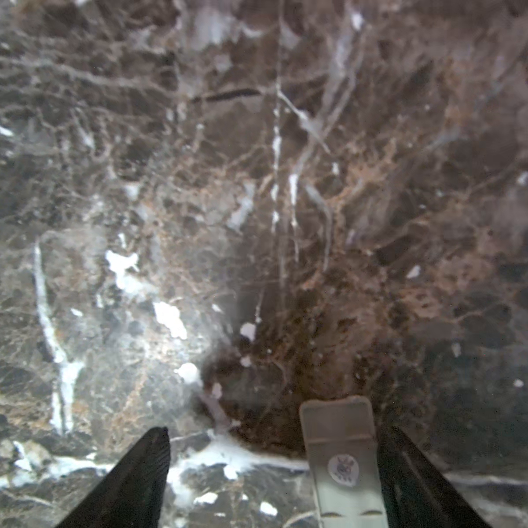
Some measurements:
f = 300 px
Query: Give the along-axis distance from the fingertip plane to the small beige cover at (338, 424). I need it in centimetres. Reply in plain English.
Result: The remaining forward travel before the fingers are even with the small beige cover at (338, 424) is 0.8 cm.
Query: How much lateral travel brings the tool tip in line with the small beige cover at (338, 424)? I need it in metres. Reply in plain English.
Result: I need to move sideways to line up with the small beige cover at (338, 424), and the move is 0.024 m right.
